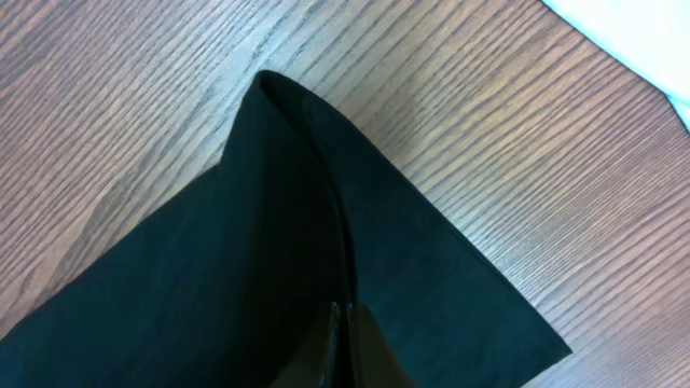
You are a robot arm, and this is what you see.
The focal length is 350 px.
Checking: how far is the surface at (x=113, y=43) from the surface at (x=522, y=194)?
About 291 mm
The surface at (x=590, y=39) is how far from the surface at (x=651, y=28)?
About 35 mm
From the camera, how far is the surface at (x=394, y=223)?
About 256 mm
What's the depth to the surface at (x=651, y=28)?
About 221 mm
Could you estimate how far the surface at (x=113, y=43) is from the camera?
About 212 mm
